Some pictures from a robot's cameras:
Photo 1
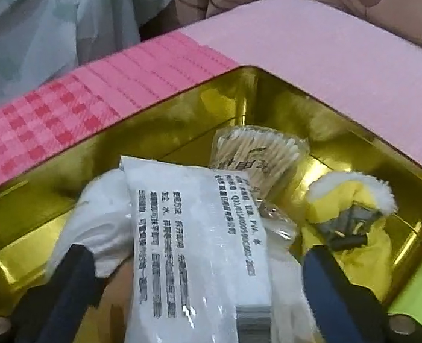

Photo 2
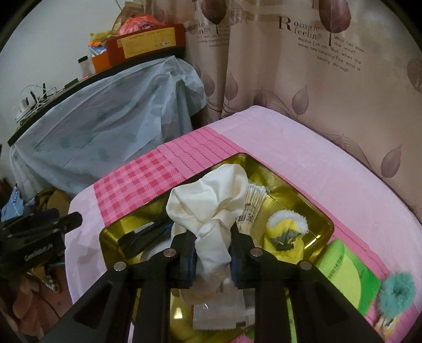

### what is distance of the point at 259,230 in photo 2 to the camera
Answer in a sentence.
In camera coordinates, the point at 259,230 in photo 2 has a depth of 20.5 cm.

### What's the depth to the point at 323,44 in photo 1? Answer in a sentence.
From the lens, the point at 323,44 in photo 1 is about 39.3 cm away.

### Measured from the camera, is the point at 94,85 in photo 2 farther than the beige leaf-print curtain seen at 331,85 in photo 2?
yes

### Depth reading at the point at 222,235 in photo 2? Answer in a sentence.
Relative to the camera, the point at 222,235 in photo 2 sits at a depth of 8.9 cm.

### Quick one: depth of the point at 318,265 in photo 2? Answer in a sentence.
As far as I can tell, the point at 318,265 in photo 2 is 11.2 cm from the camera.

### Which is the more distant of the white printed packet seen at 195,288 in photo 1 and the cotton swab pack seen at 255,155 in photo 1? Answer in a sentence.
Ranking the white printed packet seen at 195,288 in photo 1 and the cotton swab pack seen at 255,155 in photo 1 by depth, the farther comes out as the cotton swab pack.

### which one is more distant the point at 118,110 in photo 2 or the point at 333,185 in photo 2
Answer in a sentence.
Out of the point at 118,110 in photo 2 and the point at 333,185 in photo 2, the one further from the camera is the point at 118,110 in photo 2.

